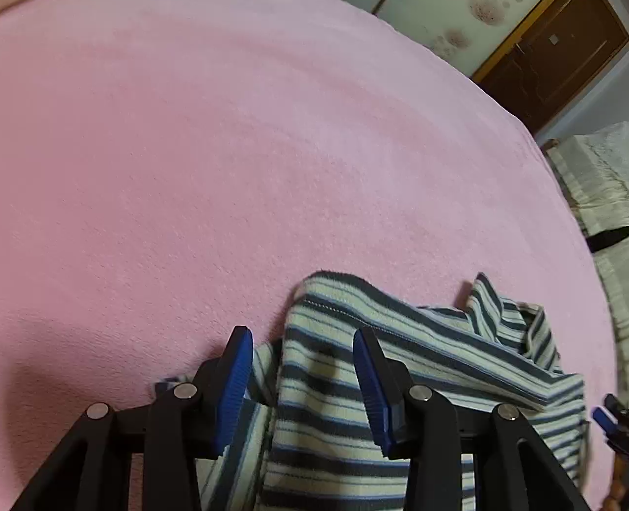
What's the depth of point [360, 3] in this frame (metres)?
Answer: I'd estimate 1.341 m.
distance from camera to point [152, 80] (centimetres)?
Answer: Somewhere near 21.9 cm.
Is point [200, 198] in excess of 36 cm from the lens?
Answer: No
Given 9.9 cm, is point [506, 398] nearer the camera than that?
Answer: No
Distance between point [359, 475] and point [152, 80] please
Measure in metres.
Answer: They're about 0.344 m apart.
